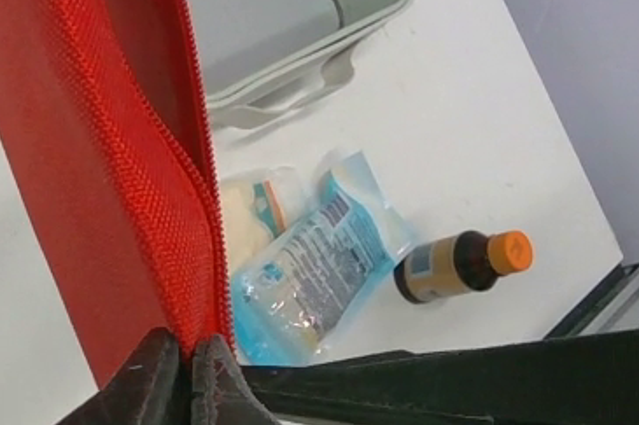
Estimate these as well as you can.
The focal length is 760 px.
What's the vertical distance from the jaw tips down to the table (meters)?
I'd estimate 0.285 m.

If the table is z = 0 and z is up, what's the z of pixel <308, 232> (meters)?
Its height is 0.018 m.

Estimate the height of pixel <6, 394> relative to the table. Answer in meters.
Its height is 0.000 m.

